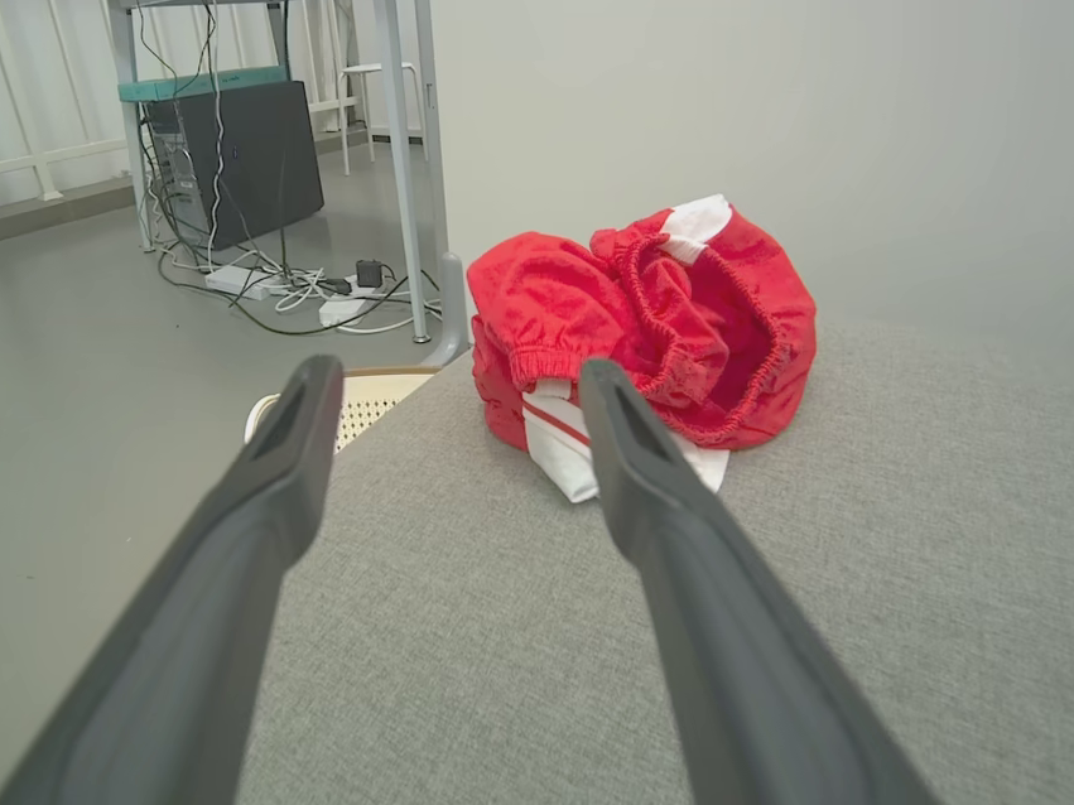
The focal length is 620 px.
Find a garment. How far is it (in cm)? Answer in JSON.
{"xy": [679, 298], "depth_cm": 29.6}
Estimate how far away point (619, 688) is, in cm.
22.0
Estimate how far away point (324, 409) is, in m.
0.094
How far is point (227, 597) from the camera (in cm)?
6.7
